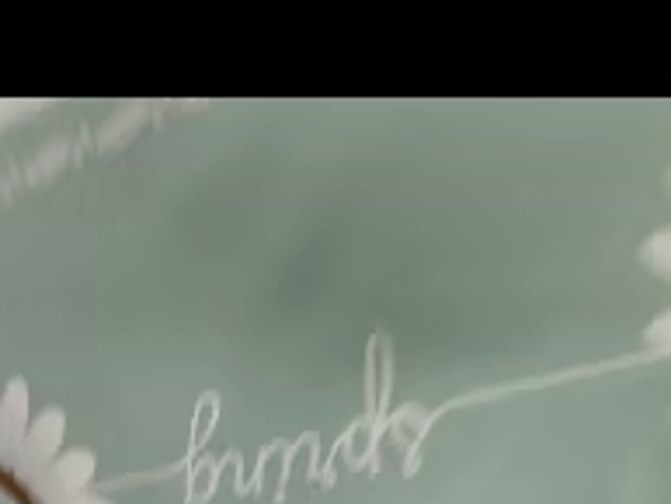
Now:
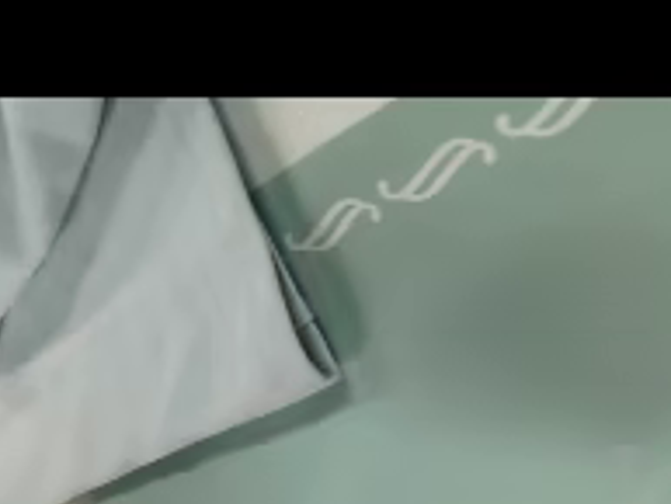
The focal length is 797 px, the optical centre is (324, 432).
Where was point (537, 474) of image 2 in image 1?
[518, 228]
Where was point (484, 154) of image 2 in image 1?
out of view
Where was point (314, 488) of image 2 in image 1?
[262, 289]
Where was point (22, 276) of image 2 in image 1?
out of view
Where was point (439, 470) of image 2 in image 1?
[411, 242]
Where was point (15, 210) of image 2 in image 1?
out of view
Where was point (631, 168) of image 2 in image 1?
out of view
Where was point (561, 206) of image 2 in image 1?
out of view
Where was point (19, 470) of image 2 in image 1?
out of view
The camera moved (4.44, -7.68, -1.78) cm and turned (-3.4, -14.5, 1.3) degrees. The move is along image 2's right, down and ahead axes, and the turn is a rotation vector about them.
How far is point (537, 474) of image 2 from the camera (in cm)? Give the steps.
In image 1: (518, 228)
Lens distortion: small
Corrected for the turn = (518, 228) rotated by (3.4, 14.5, -1.3) degrees = (751, 145)
Disparity in y = 145 - 474 = -329 px
Pixels from centre = 145 - 432 = -287 px
Depth = (focal length * move down - pixels from centre * move ahead) / disparity = (797 * (-7.68) - (-287) * (-1.78)) / (-329) = (-6120.96 - 510.86) / (-329) = -6631.82 / (-329) = 20.2 cm
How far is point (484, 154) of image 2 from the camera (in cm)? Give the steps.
In image 1: out of view, so can't triangulate
Depth by eye ≈ 17.9 cm
